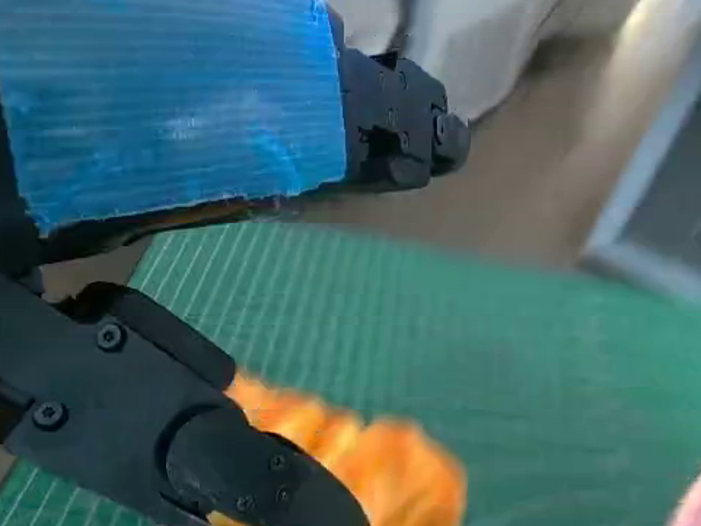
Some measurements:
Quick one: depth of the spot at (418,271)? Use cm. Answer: ~35.0 cm.
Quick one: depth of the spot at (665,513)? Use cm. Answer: ~25.1 cm.
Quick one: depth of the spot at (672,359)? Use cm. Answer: ~32.0 cm.
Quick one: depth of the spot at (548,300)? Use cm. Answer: ~34.5 cm.
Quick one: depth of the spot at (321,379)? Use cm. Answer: ~28.4 cm.
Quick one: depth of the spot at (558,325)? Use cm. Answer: ~33.0 cm.
